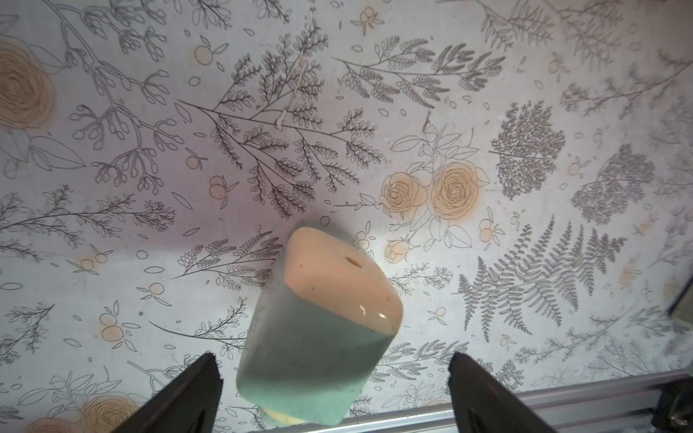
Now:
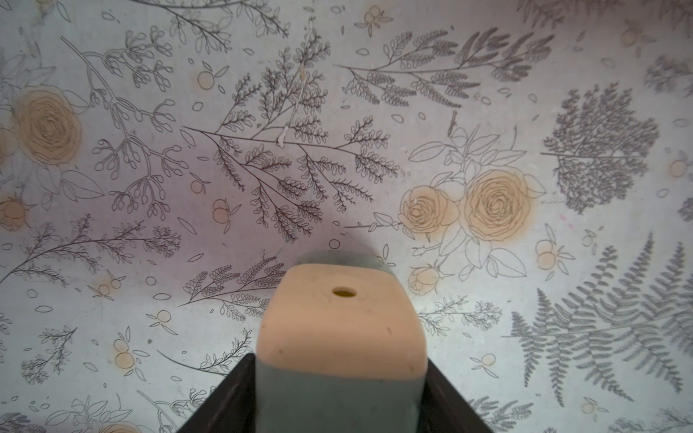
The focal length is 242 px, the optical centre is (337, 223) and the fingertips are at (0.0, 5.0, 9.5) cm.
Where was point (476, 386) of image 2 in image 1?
[431, 333]
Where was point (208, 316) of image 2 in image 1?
[204, 287]
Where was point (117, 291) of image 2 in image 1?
[102, 266]
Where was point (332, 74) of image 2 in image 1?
[329, 66]
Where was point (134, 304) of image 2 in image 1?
[122, 277]
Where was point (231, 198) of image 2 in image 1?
[229, 176]
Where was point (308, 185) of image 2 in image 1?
[304, 166]
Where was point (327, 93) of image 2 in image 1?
[323, 83]
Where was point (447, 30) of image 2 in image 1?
[427, 40]
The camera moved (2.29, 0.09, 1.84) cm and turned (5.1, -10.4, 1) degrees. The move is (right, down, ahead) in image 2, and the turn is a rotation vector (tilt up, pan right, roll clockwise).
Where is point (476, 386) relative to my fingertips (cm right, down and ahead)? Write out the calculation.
In image 1: (431, 333)
Lens distortion: small, but non-square pixels can throw off triangulation
Estimated depth: about 15.4 cm
Right of the camera: about 9.0 cm
Down from the camera: about 9.7 cm
From the fingertips = (right, down, depth) - fingertips = (9.0, 9.7, 15.4) - (0.0, 5.0, 9.5) = (9.0, 4.7, 5.9) cm
Is that point where the fingertips would close? no
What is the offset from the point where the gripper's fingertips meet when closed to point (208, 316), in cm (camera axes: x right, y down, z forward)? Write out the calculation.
In image 1: (204, 287)
Lens distortion: small
With the camera's turn undone = (204, 287) rotated by (-5.1, 10.4, -1) degrees = (255, 307)
Shift in x = 255 - 208 = 47 px
Pixels from centre = 255 - 337 = -82 px
Depth = (focal length * move right - pixels from centre * move ahead) / shift = (242 * 2.29 - (-82) * 1.84) / 47 = (554.18 - (-150.88)) / 47 = 705.06 / 47 = 15.0 cm
Right of the camera: about -8.0 cm
Down from the camera: about 5.4 cm
From the fingertips = (right, down, depth) - fingertips = (-8.0, 5.4, 15.0) - (0.0, 5.0, 9.5) = (-8.0, 0.4, 5.5) cm
Is that point where the fingertips would close? no
